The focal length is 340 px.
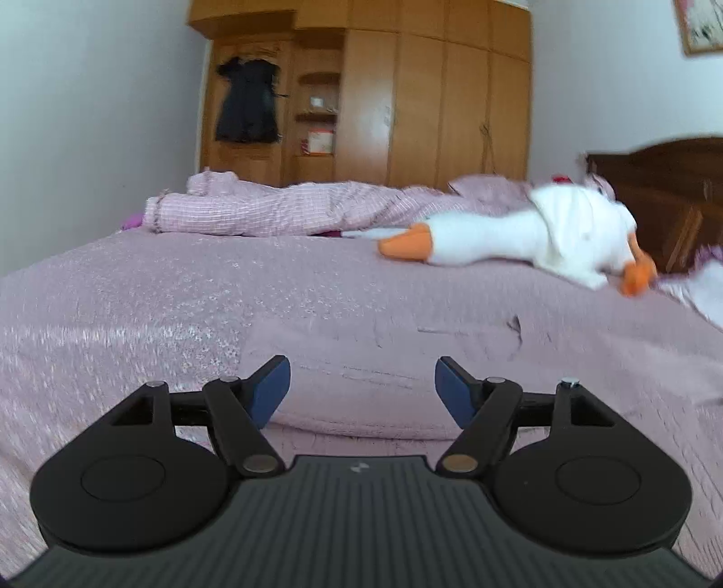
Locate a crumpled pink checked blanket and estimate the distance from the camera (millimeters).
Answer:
(271, 213), 892 millimeters

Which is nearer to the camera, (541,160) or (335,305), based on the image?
(335,305)

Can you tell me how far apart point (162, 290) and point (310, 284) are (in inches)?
9.67

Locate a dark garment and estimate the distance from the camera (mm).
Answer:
(246, 104), 2784 mm

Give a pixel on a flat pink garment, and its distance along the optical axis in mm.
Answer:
(407,348), 378 mm

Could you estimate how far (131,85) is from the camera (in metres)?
1.784

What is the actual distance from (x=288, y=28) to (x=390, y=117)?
150.4 cm

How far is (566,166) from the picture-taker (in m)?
2.034

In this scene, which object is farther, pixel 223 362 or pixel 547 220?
pixel 547 220

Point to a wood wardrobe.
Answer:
(429, 104)

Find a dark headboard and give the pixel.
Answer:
(669, 190)

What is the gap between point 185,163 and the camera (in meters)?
2.886

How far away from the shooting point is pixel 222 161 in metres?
3.176

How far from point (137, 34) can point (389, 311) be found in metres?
2.846

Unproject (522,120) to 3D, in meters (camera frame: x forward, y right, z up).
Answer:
(2.491, 1.425, 1.444)

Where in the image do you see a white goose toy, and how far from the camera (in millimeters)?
[520, 235], 800 millimeters

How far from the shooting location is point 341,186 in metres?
1.006

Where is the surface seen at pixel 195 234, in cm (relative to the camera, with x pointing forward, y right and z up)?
(83.5, -44.3, 13.3)

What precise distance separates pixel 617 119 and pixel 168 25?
350.6cm

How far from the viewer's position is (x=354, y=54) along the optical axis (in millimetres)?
2325

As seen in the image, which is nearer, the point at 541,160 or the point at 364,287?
the point at 364,287

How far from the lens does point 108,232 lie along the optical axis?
190.8cm

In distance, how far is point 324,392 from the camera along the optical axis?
0.951 ft
